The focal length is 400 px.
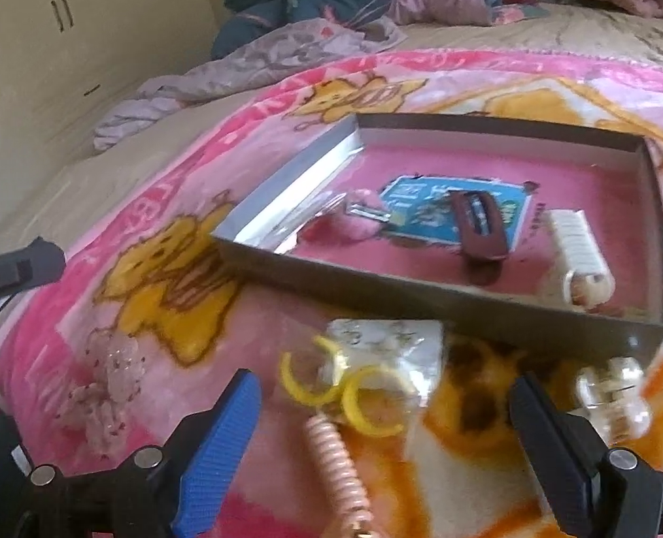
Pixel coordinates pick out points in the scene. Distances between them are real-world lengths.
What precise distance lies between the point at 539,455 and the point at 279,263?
20.3 centimetres

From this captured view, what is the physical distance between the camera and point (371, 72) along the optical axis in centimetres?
64.7

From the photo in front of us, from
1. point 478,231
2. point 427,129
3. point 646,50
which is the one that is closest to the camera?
point 478,231

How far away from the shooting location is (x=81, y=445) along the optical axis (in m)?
0.242

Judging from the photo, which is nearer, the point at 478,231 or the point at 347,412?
the point at 347,412

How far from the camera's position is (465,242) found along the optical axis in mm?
231

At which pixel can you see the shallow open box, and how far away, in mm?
(434, 300), 203 mm

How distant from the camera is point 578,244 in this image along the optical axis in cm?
18.7

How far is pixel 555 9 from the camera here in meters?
1.093

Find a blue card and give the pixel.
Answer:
(441,208)

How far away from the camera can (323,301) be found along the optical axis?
26.6 centimetres

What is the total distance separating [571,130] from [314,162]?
24.7 cm

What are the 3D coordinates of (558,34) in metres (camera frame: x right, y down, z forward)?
(0.565, -0.621, 0.787)

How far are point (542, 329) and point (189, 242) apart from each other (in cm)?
31.6

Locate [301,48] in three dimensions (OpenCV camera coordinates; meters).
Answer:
(-0.093, -0.566, 0.924)

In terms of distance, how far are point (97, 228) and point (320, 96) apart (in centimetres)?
40.9

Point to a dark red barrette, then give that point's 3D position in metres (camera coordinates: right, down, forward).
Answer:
(476, 231), at (0.090, -0.024, 0.237)

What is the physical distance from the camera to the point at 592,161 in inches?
11.75

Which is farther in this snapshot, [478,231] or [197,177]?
[197,177]

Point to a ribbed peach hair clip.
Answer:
(339, 473)

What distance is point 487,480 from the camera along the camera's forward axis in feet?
0.521
